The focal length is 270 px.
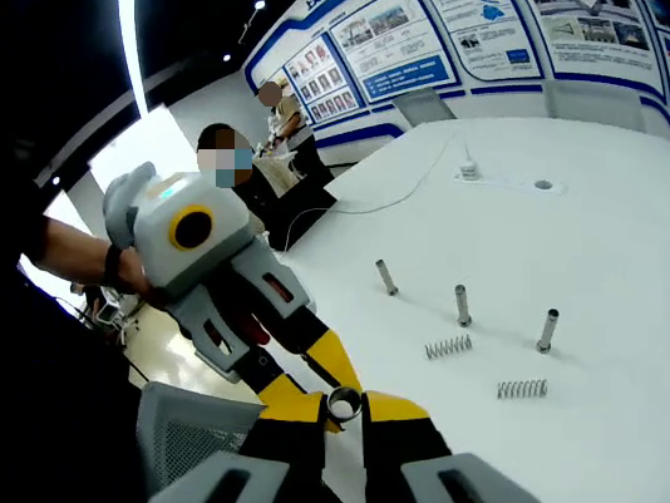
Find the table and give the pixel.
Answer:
[641, 210]

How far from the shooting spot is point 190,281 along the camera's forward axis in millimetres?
148

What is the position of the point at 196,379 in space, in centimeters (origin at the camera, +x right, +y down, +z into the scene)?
(-105.6, 94.0, 162.3)

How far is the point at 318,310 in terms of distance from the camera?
1.364 ft

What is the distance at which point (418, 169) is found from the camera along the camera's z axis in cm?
68.6

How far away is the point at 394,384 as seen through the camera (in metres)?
0.258

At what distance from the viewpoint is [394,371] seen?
27.1 centimetres

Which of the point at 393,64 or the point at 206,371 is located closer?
the point at 206,371

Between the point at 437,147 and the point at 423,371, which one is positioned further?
the point at 437,147

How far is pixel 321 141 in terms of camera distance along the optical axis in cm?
380.3

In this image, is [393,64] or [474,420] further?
[393,64]

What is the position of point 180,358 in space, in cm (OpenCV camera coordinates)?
(-139.9, 92.4, 193.3)

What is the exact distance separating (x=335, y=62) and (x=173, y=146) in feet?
9.740

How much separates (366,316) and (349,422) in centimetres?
15.1

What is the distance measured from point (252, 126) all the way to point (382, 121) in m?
2.722

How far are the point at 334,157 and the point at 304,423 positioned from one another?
13.291ft

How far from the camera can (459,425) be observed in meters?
0.187

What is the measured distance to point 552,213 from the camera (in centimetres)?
33.0
